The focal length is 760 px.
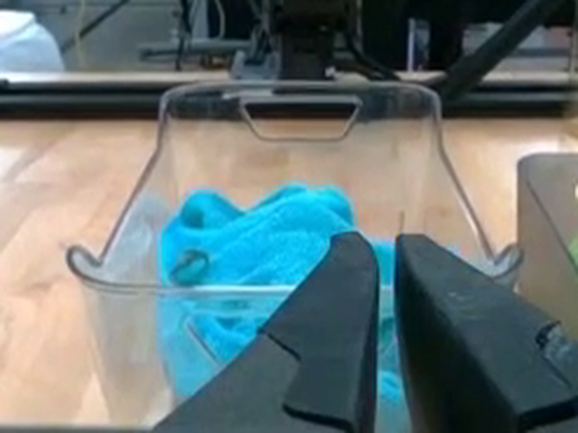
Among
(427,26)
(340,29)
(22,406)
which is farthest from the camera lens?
(427,26)

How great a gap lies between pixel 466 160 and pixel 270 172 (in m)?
0.215

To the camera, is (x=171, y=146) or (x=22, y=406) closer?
(x=22, y=406)

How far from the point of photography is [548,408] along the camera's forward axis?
0.062m

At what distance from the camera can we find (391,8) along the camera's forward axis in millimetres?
1114

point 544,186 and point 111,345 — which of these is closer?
point 111,345

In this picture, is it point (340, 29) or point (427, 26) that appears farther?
point (427, 26)

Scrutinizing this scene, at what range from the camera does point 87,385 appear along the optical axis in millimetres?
391

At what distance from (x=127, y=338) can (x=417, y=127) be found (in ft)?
0.891

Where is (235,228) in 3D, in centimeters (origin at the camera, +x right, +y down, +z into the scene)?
(-2.8, 0.5, 39.8)

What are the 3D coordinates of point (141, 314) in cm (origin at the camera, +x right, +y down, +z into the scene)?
(-5.2, 3.4, 27.5)

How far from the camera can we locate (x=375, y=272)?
9.2cm

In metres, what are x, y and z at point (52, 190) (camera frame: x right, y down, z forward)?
(-0.188, -0.021, 0.610)

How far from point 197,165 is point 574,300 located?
26.6cm

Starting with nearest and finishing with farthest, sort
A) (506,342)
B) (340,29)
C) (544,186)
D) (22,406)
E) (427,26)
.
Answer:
(506,342) < (22,406) < (544,186) < (340,29) < (427,26)

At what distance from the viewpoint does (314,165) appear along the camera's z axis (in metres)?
0.525

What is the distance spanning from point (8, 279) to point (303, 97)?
222 millimetres

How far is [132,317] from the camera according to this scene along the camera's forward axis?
0.276 metres

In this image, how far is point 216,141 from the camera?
0.511 meters

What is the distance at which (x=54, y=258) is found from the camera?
51.0 cm

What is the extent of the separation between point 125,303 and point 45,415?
0.131 m

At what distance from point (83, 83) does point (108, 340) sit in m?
0.603

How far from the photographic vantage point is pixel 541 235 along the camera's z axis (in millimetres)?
369
